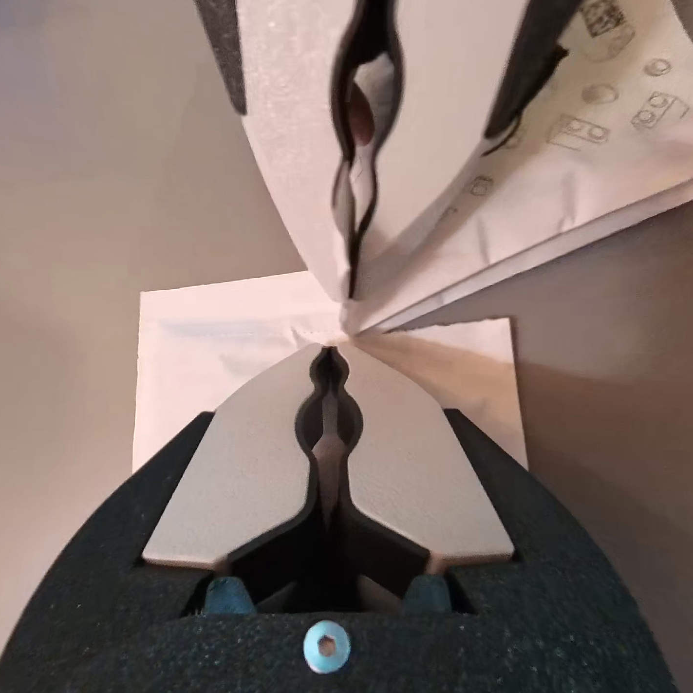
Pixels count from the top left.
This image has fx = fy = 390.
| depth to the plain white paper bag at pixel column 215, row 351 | 6 inches. |
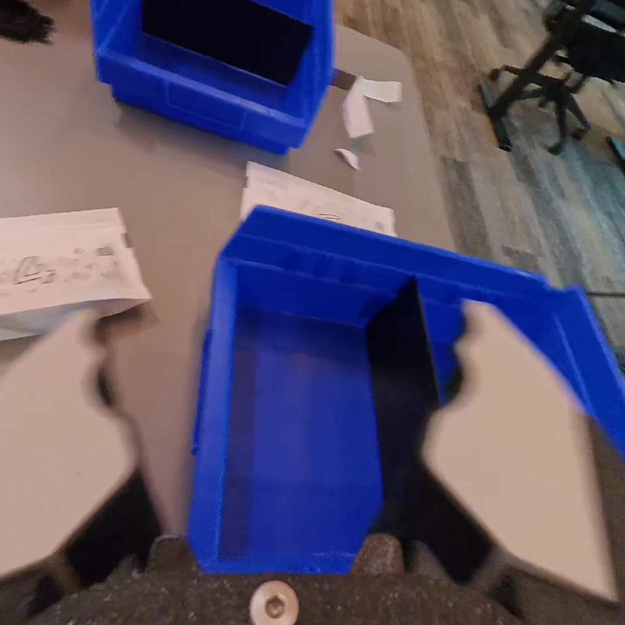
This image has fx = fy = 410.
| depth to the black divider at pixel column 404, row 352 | 12 inches. |
